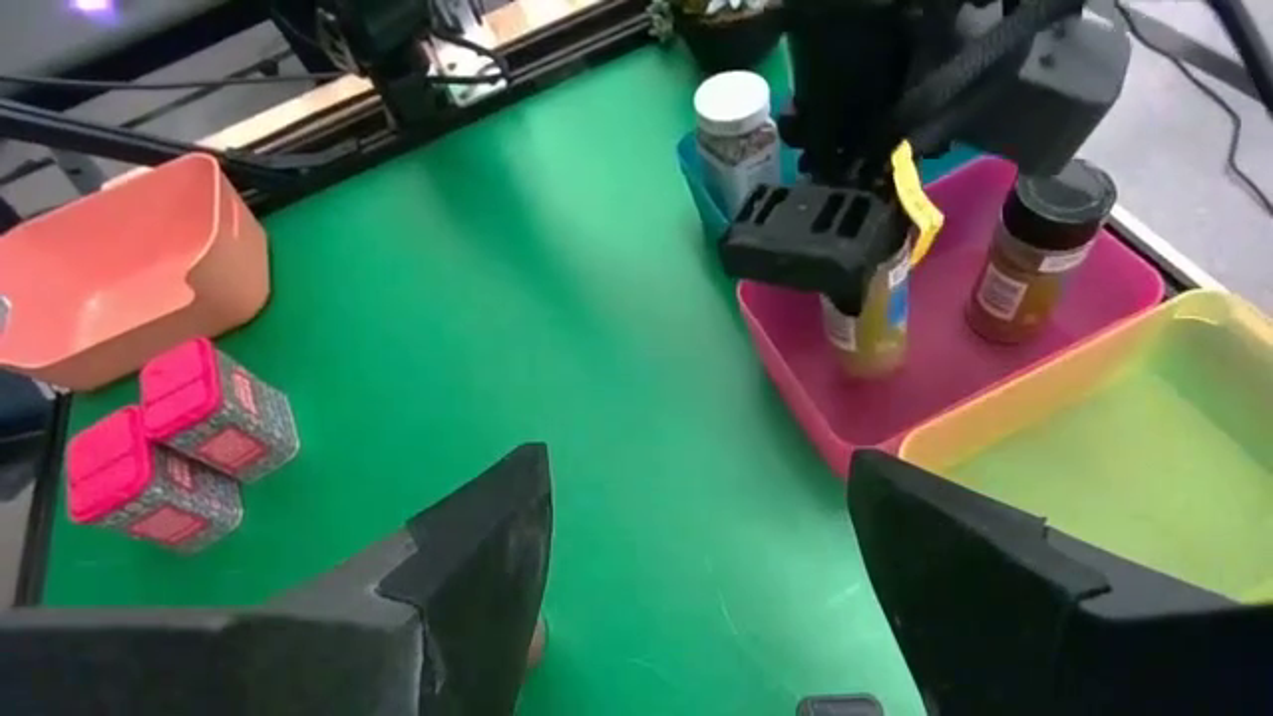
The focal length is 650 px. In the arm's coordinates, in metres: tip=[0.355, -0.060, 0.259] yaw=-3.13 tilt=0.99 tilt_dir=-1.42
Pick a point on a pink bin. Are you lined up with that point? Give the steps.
Pink bin: pixel (856, 414)
Spot straight below the gripper: (776, 699)
Error right in the picture ≈ 0.063 m
Error up in the picture ≈ 0.149 m
Picture right, in the arm's axes = (cos(yaw), sin(yaw)) = (cos(-3.13), sin(-3.13)) = (-1.000, -0.012)
Picture up, in the arm's axes = (-sin(yaw), cos(yaw)) = (0.012, -1.000)
Move = error right · picture right + error up · picture up = 0.063 · (-1.000, -0.012) + 0.149 · (0.012, -1.000) = (-0.061, -0.150) m
Target = tip + move = (0.355, -0.060) + (-0.061, -0.150) = (0.294, -0.210) m
Distance to move = √((-0.061)² + (-0.150)²) = 0.162 m
Lined up (within 0.02 m)? 0.162 ≥ 0.02, so no
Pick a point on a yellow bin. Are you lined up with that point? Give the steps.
Yellow bin: pixel (1116, 444)
Spot straight below the gripper: (776, 699)
Error right in the picture ≈ 0.193 m
Error up in the picture ≈ 0.116 m
Picture right, in the arm's axes = (cos(yaw), sin(yaw)) = (cos(-3.13), sin(-3.13)) = (-1.000, -0.012)
Picture up, in the arm's axes = (-sin(yaw), cos(yaw)) = (0.012, -1.000)
Move = error right · picture right + error up · picture up = 0.193 · (-1.000, -0.012) + 0.116 · (0.012, -1.000) = (-0.192, -0.118) m
Target = tip + move = (0.355, -0.060) + (-0.192, -0.118) = (0.163, -0.178) m
Distance to move = √((-0.192)² + (-0.118)²) = 0.225 m
Lined up (within 0.02 m)? 0.225 ≥ 0.02, so no
